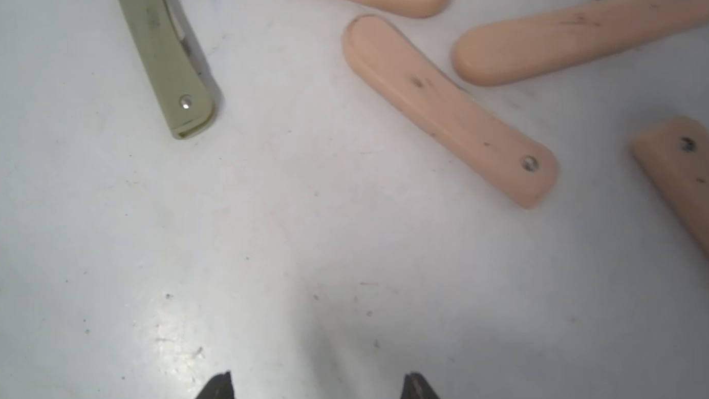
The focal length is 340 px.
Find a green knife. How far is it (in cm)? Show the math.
Location: (184, 97)
Edges: (135, 44), (178, 26)
Apparent size = √((178 − 135)² + (44 − 26)²) = 47 px
Real size ≈ 2.1 cm
Distance = focal length × real size ÷ apparent size = 340 × 2.1 ÷ 47 = 15.2 cm
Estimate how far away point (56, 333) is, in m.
0.143
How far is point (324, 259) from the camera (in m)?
0.138
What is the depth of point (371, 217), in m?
0.139
